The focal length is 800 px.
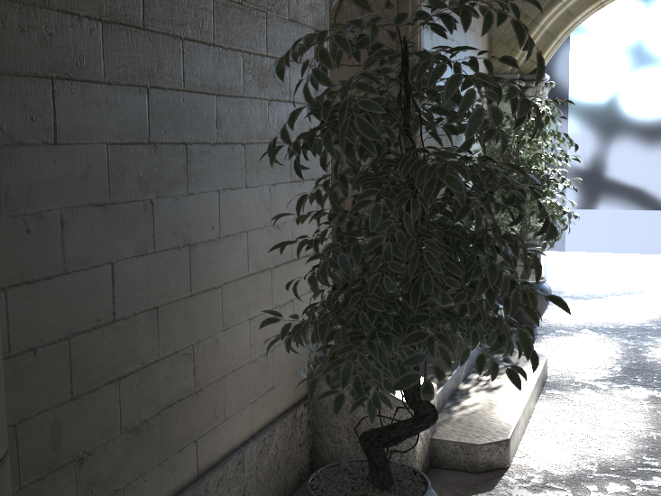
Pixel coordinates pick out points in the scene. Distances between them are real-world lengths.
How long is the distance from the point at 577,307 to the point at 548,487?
3.27 m

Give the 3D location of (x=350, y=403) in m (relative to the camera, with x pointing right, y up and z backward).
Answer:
(0.07, -0.56, -2.90)

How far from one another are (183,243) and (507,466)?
162 cm

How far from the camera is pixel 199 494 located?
2.21 meters

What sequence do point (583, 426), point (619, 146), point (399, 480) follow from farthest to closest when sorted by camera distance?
point (619, 146) → point (583, 426) → point (399, 480)

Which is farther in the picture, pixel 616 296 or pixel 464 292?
pixel 616 296

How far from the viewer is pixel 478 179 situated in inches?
80.0

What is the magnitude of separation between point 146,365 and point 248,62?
39.1 inches

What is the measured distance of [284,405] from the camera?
2.77 meters

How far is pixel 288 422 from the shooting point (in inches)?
109

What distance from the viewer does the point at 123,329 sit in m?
1.89

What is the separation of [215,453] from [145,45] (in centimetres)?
116

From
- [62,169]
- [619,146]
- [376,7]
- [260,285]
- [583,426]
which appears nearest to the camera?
[62,169]

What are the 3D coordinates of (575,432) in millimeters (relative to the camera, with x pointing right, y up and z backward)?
(1036, -779, -3387)

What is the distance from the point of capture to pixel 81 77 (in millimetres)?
1718

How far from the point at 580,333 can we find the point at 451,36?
6.72 ft

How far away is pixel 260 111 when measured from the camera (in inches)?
99.2

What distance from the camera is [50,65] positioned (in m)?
1.63

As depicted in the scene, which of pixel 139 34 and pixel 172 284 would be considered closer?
pixel 139 34

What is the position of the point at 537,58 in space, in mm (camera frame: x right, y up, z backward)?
(479, 439, -1852)

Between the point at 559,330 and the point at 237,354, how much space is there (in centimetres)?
331

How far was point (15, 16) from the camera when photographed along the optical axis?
1.53m

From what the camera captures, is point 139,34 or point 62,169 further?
point 139,34
